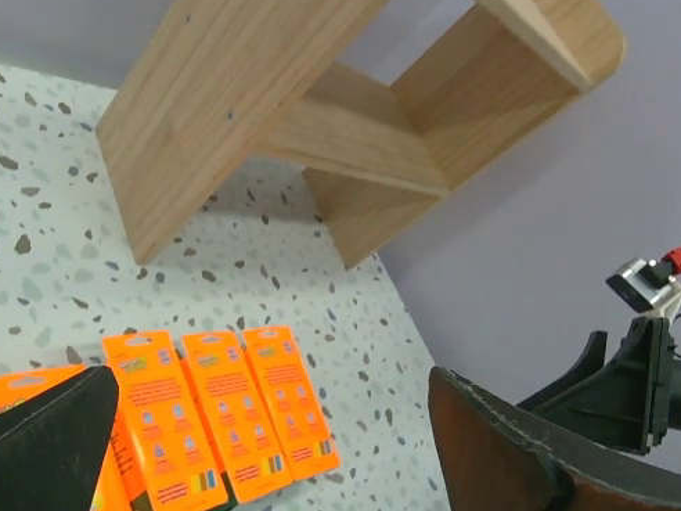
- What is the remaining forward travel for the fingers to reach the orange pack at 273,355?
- 0.248 m.
